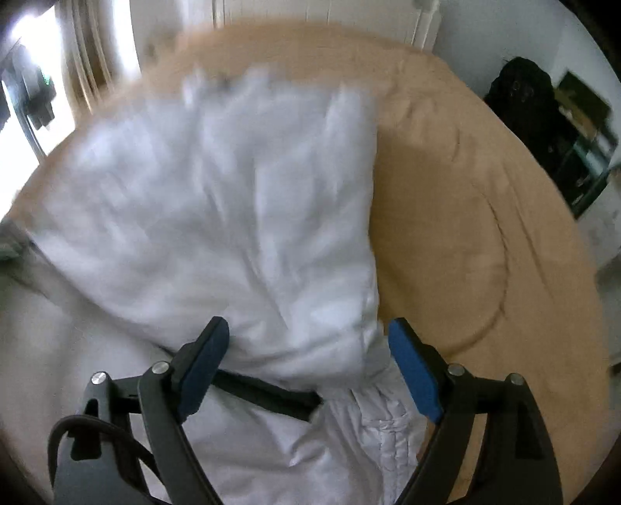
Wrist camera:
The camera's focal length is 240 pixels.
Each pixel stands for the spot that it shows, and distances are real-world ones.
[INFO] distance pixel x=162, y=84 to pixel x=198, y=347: 63 centimetres
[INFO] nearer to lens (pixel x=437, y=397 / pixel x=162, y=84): Pixel x=437, y=397
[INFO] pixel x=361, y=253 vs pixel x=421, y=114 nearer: Pixel x=361, y=253
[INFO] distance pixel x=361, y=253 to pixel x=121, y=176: 23 centimetres
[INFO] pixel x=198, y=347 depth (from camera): 8 centimetres
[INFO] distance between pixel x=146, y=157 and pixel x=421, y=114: 43 centimetres
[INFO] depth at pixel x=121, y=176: 18 centimetres
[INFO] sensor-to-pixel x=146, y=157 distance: 18 centimetres
